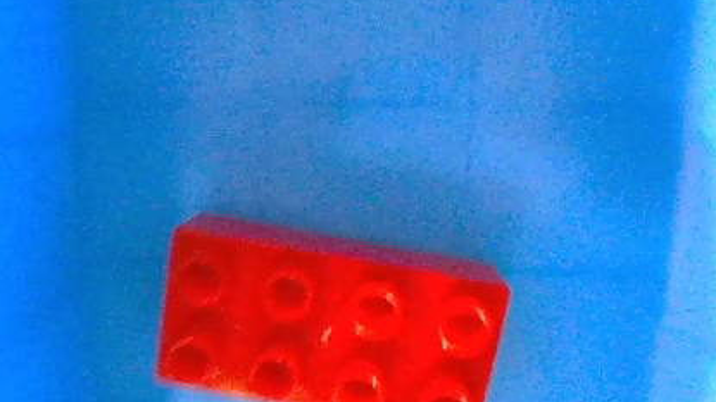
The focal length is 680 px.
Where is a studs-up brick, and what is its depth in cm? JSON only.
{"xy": [328, 325], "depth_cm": 12.7}
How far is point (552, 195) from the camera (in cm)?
13.6
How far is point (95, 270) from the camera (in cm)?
15.0
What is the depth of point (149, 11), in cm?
13.7
